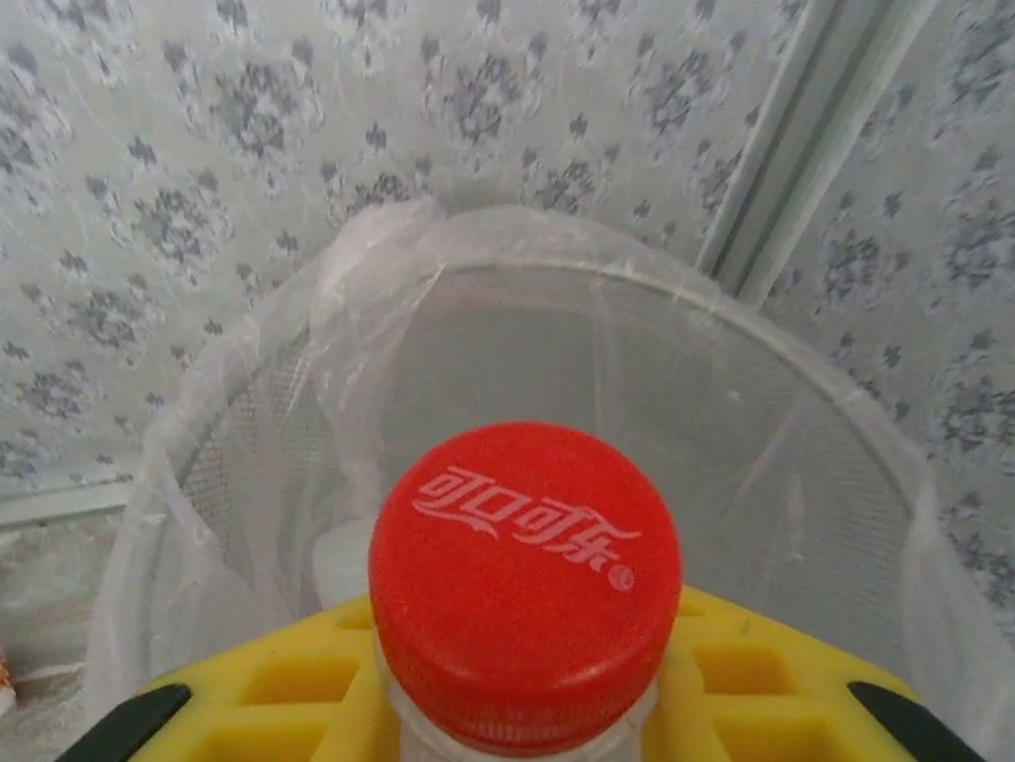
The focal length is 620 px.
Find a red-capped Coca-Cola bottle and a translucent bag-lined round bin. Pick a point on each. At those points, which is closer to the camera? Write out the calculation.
Red-capped Coca-Cola bottle: pixel (524, 580), depth ≈ 6.0 cm
Translucent bag-lined round bin: pixel (240, 461), depth ≈ 21.3 cm
Comparison: 6.0 < 21.3
Closer: red-capped Coca-Cola bottle
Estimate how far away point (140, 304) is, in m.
0.38
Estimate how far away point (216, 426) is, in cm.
20.5
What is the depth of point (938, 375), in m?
0.33
